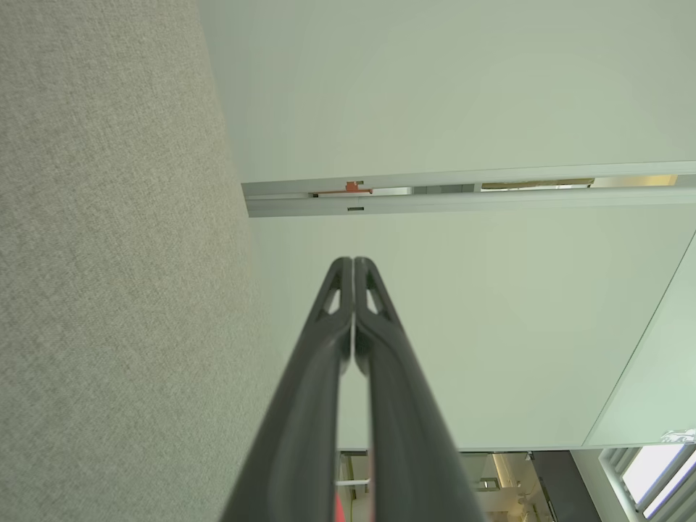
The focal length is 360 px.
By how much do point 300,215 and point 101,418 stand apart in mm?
611

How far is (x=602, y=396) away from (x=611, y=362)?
0.151 metres

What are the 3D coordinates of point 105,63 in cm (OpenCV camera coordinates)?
(-13.8, -11.2, 19.0)

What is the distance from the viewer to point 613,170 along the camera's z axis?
70.0 centimetres

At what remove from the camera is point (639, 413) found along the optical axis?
1144mm

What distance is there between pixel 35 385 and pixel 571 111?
2.643ft

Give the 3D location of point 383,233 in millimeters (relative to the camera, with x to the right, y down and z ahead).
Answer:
(81, -62, 787)

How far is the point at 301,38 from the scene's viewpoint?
1.921 feet

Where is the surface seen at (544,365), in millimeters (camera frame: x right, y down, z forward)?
(552, 292, 1003)

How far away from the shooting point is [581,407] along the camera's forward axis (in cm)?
109.9

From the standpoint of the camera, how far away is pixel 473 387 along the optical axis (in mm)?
1062

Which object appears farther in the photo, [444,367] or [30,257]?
[444,367]

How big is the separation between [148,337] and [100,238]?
0.238 ft

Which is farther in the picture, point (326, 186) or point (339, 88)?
point (326, 186)

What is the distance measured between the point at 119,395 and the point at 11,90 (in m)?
0.161

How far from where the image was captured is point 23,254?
14.5cm

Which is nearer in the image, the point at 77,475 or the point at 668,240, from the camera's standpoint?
the point at 77,475

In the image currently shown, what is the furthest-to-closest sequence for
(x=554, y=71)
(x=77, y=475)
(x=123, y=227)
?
(x=554, y=71)
(x=123, y=227)
(x=77, y=475)

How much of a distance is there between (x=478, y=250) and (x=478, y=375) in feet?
1.412

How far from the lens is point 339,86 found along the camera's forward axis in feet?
2.060

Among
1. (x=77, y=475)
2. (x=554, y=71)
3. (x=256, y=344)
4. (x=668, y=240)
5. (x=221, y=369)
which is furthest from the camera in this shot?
(x=668, y=240)

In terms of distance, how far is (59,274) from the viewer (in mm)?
162

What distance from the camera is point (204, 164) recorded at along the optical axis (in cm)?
30.9
